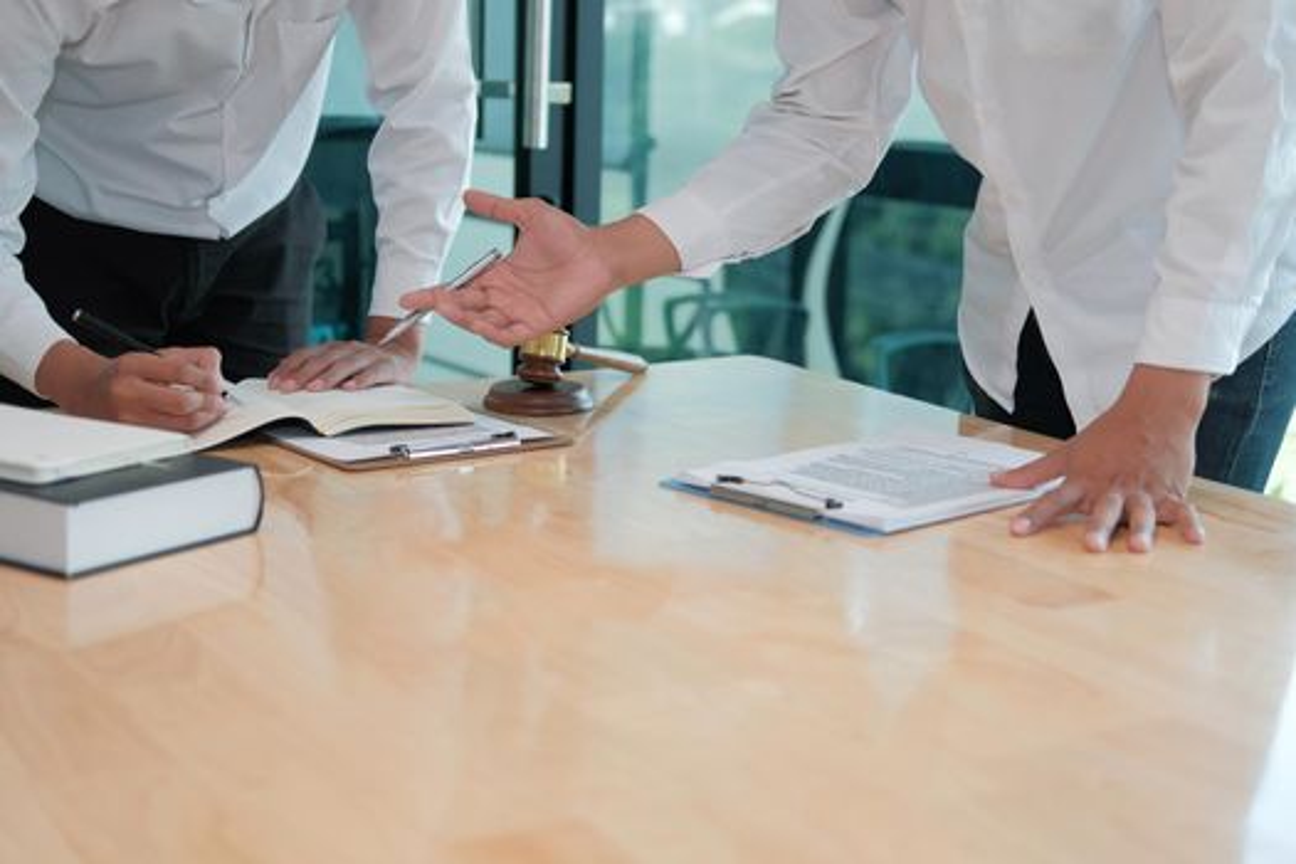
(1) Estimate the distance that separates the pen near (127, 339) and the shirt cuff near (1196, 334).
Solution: Approximately 3.0 feet.
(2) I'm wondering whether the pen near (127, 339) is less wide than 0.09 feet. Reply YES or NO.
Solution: YES
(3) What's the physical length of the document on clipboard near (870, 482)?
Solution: 1.0 feet.
